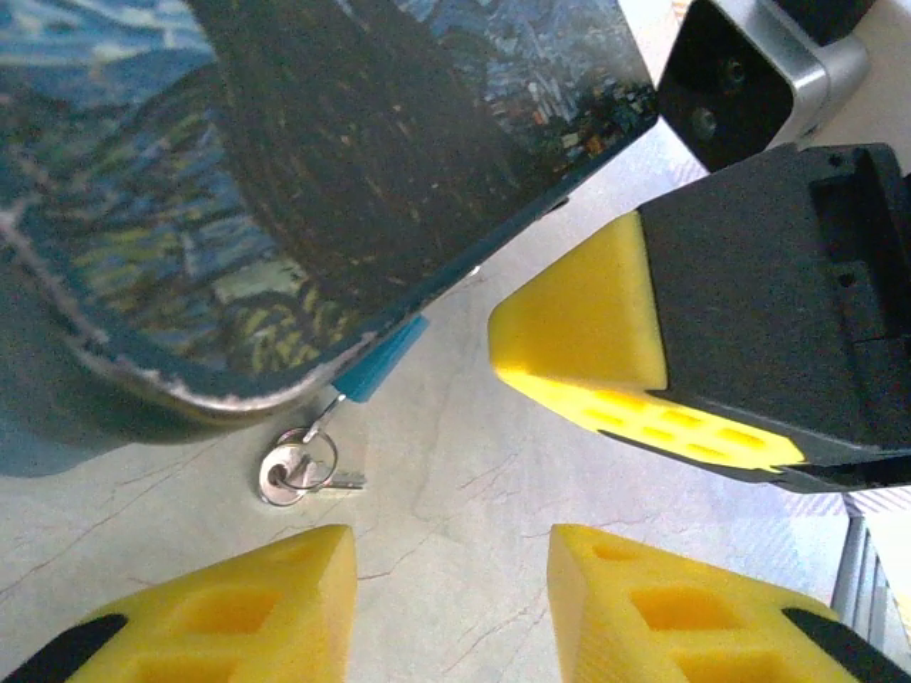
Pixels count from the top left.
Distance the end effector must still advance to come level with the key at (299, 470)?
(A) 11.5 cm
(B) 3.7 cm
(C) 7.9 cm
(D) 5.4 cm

B

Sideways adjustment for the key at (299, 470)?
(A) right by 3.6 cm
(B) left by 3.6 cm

B

